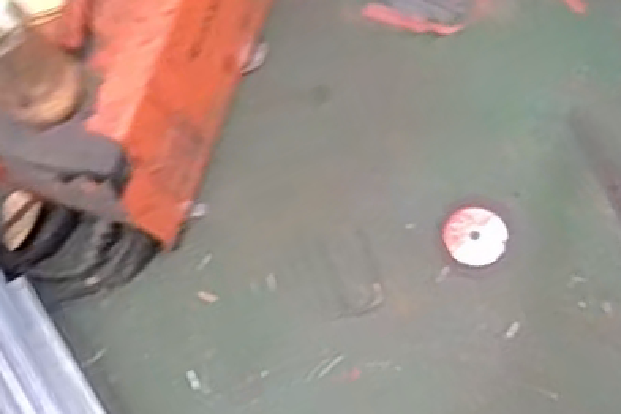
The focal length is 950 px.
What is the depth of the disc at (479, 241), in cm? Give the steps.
Edges: (441, 237), (509, 237)
True size ≈ 9.8 cm
Apparent size = 509 − 441 = 68 px
Depth = focal length × true size / apparent size = 950 × 9.8 / 68 = 136.9 cm
